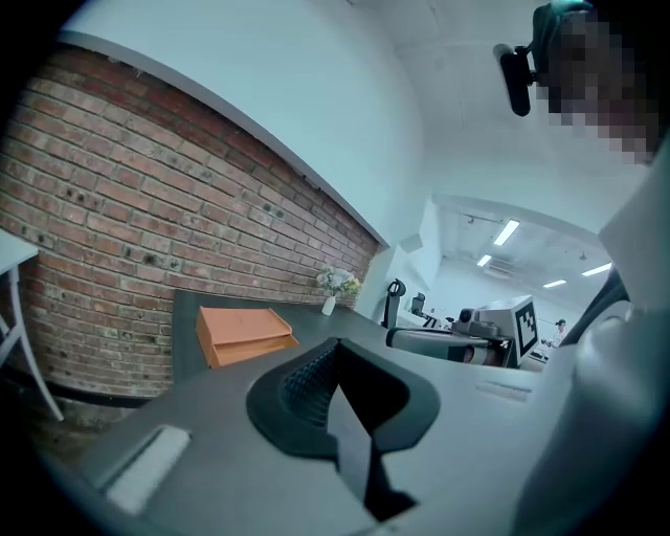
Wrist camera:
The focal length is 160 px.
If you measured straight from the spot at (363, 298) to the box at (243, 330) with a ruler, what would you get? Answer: 124.8 cm
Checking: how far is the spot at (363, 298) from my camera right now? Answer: 149.1 cm
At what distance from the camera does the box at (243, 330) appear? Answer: 36.2 cm
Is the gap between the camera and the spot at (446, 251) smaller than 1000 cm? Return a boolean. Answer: True
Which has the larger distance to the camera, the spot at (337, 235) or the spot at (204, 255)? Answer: The spot at (337, 235)
